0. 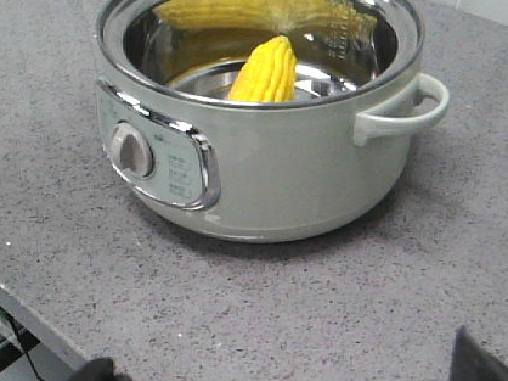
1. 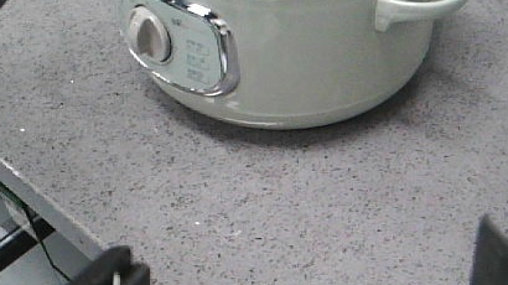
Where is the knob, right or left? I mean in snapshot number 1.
Left
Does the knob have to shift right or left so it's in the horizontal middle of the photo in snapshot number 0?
Right
